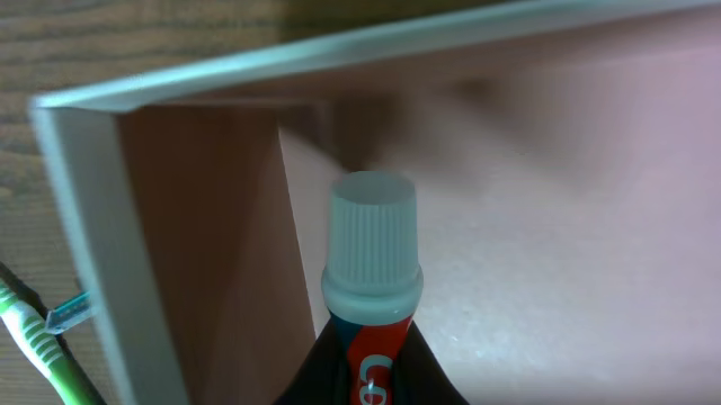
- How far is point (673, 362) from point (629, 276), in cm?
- about 4.2 cm
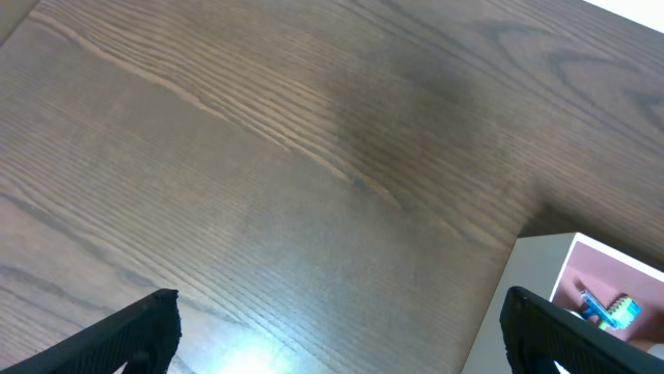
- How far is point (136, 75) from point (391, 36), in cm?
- about 30.9 cm
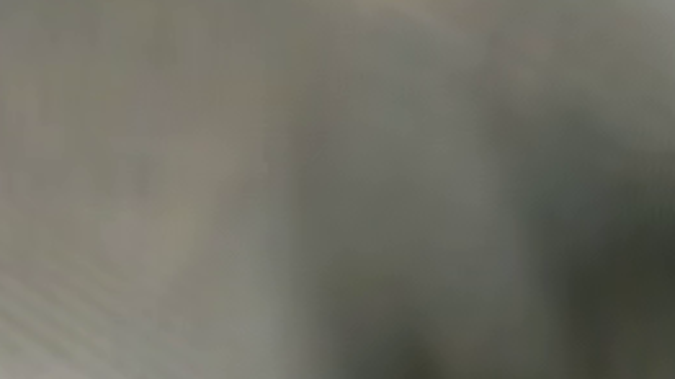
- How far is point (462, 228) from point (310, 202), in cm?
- about 5.2 cm
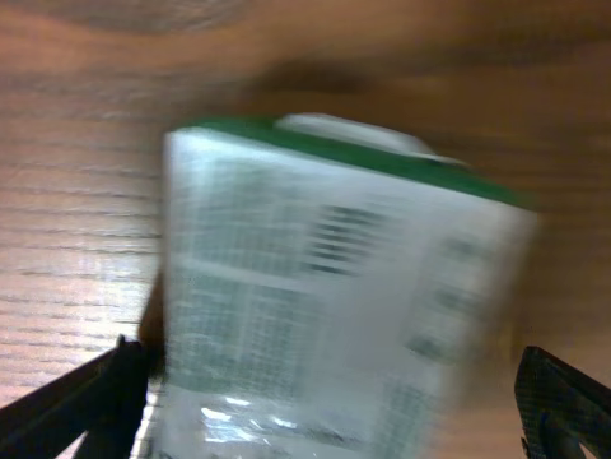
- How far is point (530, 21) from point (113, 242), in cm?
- about 10.0 cm
